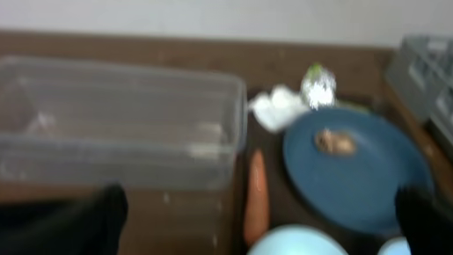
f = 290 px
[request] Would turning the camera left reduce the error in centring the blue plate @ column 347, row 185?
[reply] no
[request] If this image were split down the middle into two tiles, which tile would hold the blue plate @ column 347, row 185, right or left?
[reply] right
